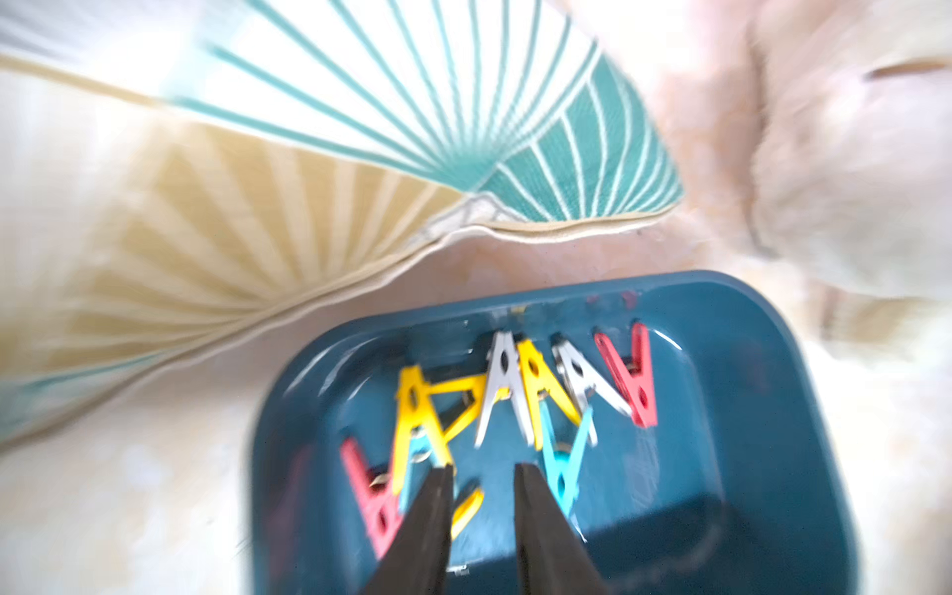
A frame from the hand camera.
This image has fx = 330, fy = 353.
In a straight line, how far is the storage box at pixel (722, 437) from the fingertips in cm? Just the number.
18.9
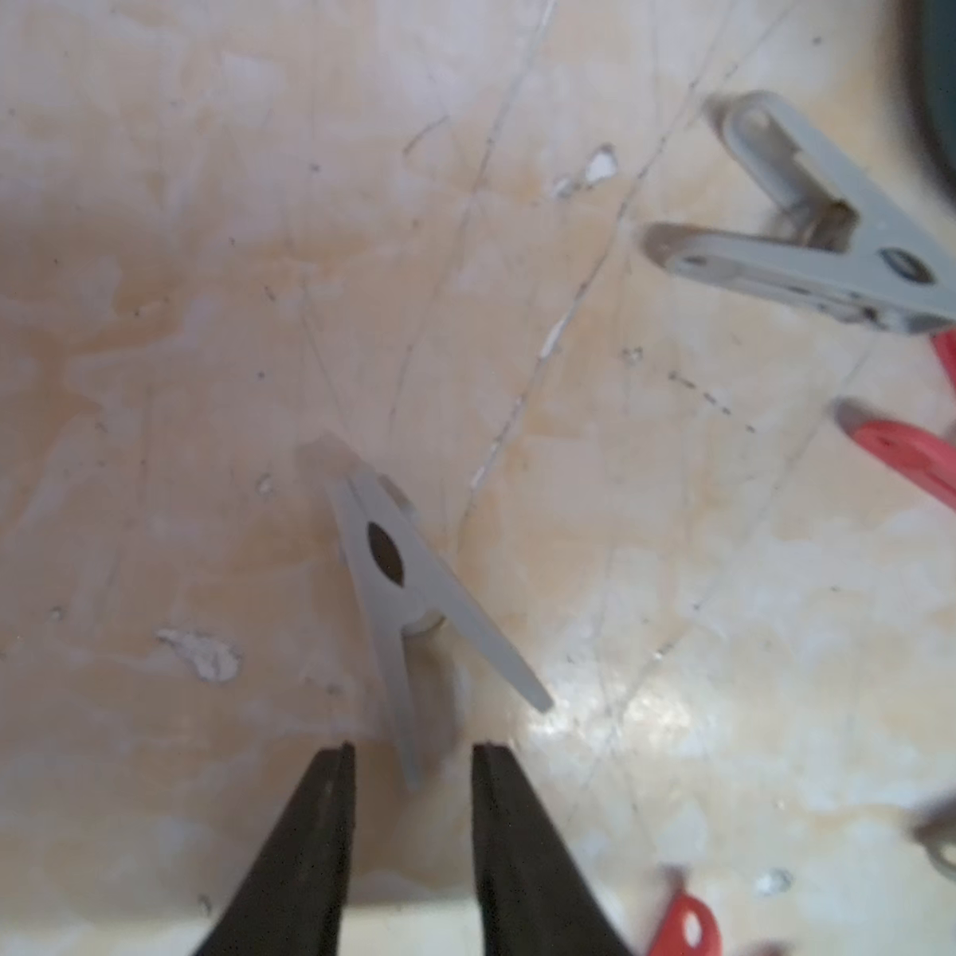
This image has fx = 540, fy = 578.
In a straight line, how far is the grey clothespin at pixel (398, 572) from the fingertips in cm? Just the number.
3.4
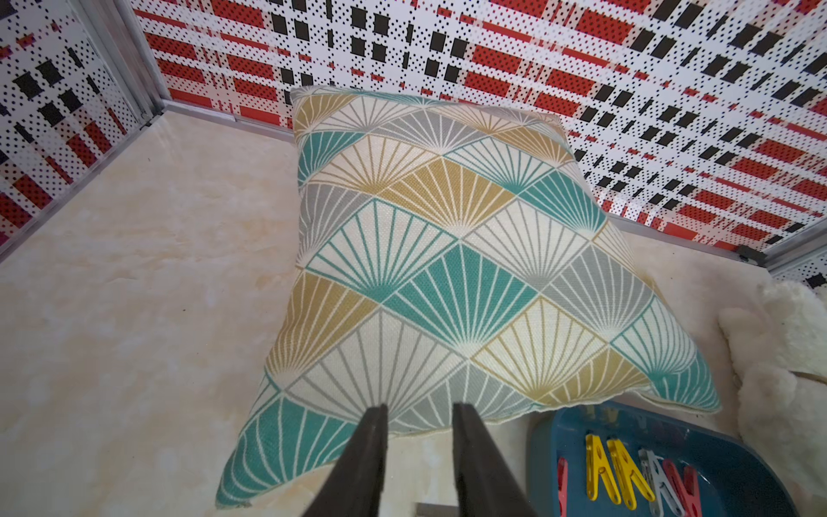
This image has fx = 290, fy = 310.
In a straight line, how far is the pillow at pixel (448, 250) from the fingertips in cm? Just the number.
13.7
